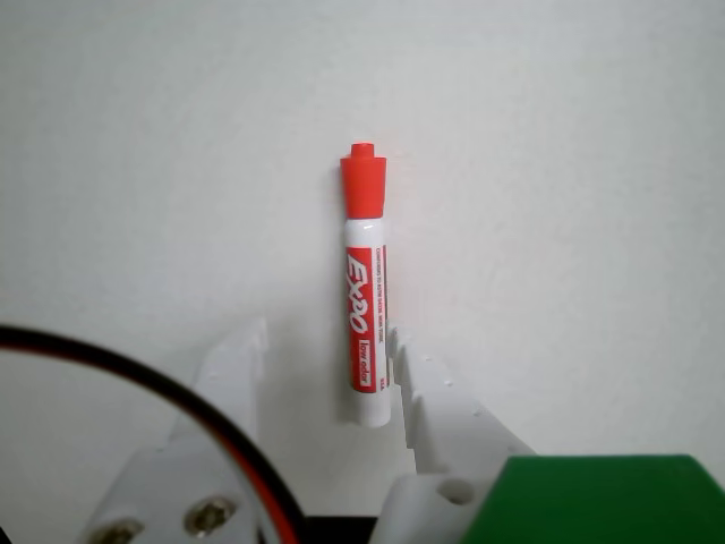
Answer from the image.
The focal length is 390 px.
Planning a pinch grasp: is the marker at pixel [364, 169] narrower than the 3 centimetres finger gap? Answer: Yep
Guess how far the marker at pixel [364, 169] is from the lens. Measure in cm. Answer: The distance between the lens and the marker at pixel [364, 169] is 13.8 centimetres.
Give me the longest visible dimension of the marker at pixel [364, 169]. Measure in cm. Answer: The real-world length of the marker at pixel [364, 169] comes to approximately 11.3 centimetres.
